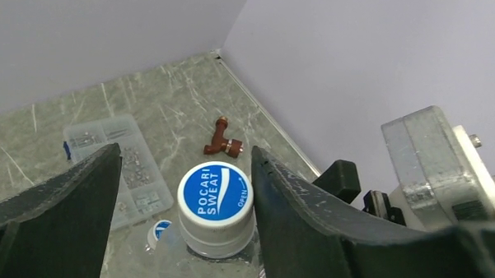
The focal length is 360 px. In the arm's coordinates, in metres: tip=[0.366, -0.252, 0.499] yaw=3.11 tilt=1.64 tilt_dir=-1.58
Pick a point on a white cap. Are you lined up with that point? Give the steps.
White cap: at (214, 192)
Where the gripper would land if it went straight down: below the picture
Offset right in the picture ≈ 0.012 m
Offset up in the picture ≈ -0.019 m (as if seen from straight overhead; perspective puts the point's pixel above the landing spot)
Picture right, in the arm's axes = (cos(yaw), sin(yaw)) = (cos(3.11), sin(3.11)) = (-1.000, 0.032)
Picture up, in the arm's axes = (-sin(yaw), cos(yaw)) = (-0.032, -1.000)
Move = offset right · picture right + offset up · picture up = 0.012 · (-1.000, 0.032) + (-0.019) · (-0.032, -1.000) = (-0.011, 0.019) m
New position = tip + move = (0.366, -0.252) + (-0.011, 0.019) = (0.355, -0.233) m
Length of the move = √((-0.011)² + 0.019²) = 0.022 m
Lined up (within 0.02 m)? 0.022 ≥ 0.02, so no
